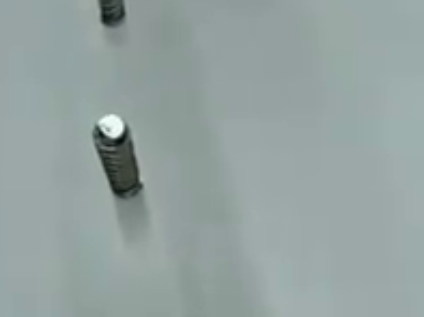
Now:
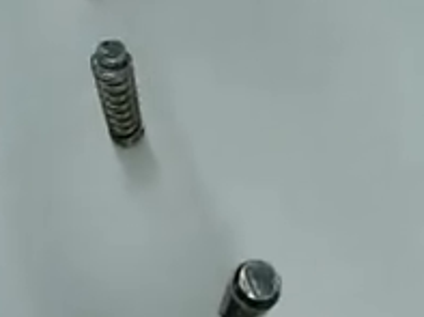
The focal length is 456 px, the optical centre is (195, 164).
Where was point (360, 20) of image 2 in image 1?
[365, 84]
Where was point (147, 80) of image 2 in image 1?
[153, 128]
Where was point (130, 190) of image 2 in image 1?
[125, 233]
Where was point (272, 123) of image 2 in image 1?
[262, 184]
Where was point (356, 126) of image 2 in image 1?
[341, 193]
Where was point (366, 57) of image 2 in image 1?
[364, 124]
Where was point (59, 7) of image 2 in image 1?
[82, 38]
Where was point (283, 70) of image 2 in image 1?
[281, 130]
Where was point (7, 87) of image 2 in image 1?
[25, 117]
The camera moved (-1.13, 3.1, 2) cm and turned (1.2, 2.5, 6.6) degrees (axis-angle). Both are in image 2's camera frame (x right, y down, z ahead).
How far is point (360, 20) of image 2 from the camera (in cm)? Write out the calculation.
In image 1: (365, 84)
Lens distortion: too large to triangulate
Estimated depth ≈ 25.2 cm
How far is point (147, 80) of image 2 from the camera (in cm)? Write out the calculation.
In image 1: (153, 128)
Lens distortion: small
With the camera's turn undone = (153, 128) rotated by (-1.2, -2.5, -6.6) degrees = (130, 144)
Disparity in y = 144 − 80 = 64 px
Pixels from centre = 144 − 164 = -20 px
Depth = (focal length × move down − pixels from centre × move ahead) / disparity = (456 × 3.1 − (-20) × 2) / 64 = (1413.6 − (-40)) / 64 = 1453.6 / 64 = 22.7 cm
